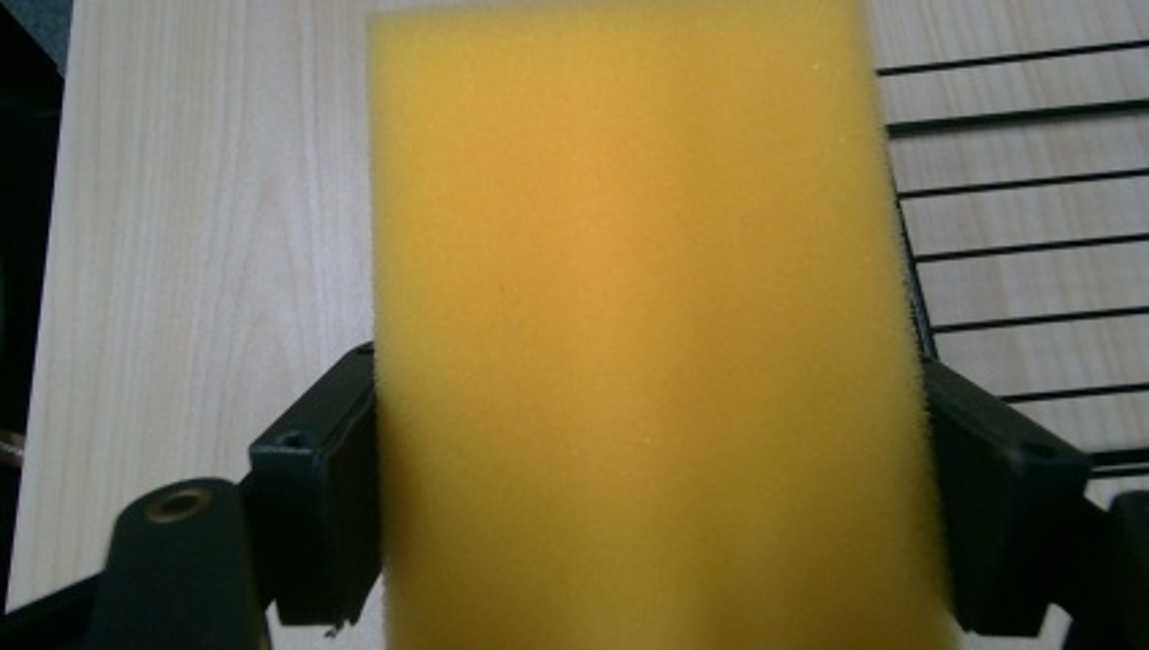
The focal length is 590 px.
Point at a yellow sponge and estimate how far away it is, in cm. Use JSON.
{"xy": [659, 486], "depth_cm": 6.8}
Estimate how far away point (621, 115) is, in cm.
7.2
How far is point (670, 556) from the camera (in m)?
0.07
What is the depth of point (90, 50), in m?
0.20
